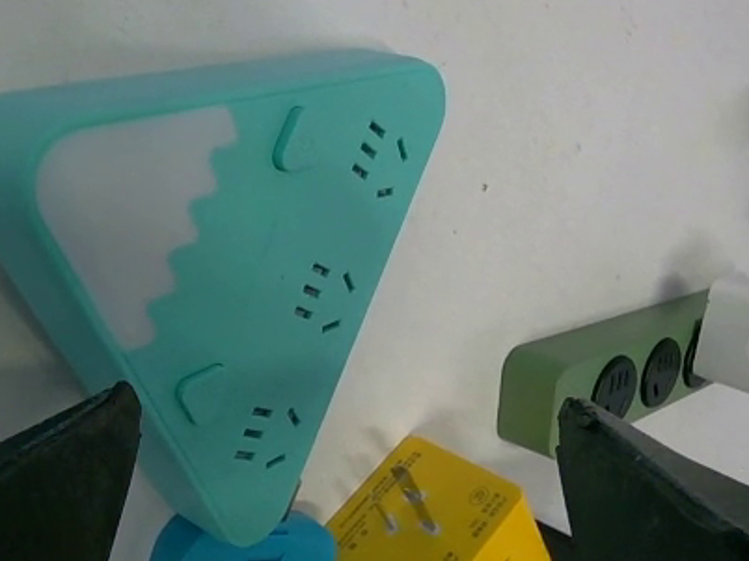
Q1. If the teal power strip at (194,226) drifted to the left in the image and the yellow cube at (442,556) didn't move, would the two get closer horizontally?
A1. no

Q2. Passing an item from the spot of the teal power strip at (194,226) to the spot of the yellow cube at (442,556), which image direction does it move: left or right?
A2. right

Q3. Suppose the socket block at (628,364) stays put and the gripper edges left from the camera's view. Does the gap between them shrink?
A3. no

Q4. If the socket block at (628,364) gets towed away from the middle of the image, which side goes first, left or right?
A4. right

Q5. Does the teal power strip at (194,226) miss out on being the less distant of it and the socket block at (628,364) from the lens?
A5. no

